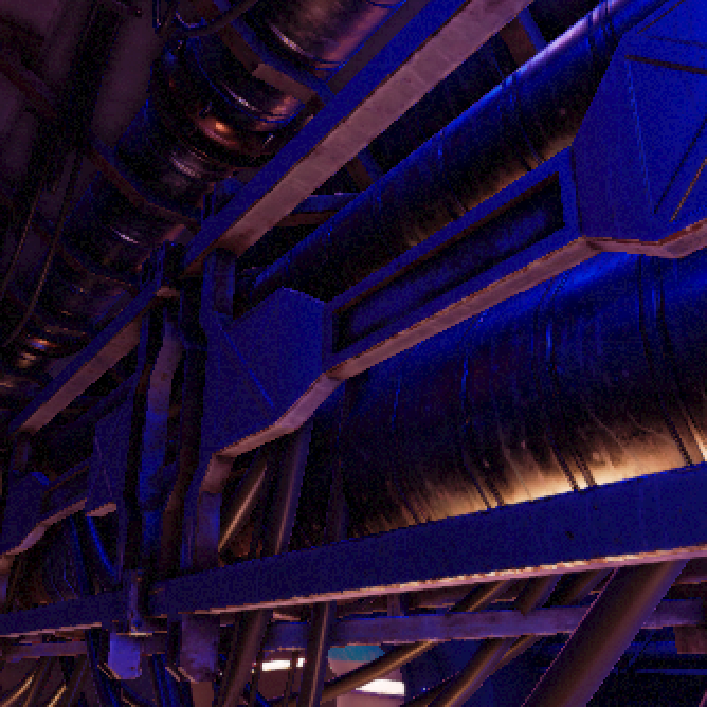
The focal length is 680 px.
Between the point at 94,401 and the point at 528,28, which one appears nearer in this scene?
the point at 528,28

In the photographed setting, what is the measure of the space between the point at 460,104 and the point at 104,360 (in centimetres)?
376

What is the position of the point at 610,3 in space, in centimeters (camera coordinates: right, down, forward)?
(103, -140, 264)

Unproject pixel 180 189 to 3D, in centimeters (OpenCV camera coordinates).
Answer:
(-138, -136, 616)

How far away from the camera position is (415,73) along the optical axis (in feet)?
10.0

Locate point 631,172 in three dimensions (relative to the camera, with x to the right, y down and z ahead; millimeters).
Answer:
(809, -524, 1881)

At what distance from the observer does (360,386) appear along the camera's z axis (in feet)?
12.3

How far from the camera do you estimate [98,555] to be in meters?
6.17

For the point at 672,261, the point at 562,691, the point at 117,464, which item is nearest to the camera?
the point at 672,261

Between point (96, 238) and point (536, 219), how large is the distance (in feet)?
18.7

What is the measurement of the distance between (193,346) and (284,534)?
5.03 feet

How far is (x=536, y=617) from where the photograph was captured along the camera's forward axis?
3.34 m

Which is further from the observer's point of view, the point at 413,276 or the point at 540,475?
the point at 413,276

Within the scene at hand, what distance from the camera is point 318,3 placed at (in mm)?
4348

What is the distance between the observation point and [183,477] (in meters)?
4.19

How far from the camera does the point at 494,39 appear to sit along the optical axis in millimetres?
4064

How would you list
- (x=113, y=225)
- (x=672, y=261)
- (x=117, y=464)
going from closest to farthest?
(x=672, y=261), (x=117, y=464), (x=113, y=225)

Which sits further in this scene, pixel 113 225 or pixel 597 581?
pixel 113 225

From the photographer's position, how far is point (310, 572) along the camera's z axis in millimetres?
2733

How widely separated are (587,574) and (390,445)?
1.30 metres

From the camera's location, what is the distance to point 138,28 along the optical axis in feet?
19.3

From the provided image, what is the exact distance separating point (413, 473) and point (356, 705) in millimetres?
35564

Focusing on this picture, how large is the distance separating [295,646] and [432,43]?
2980 mm
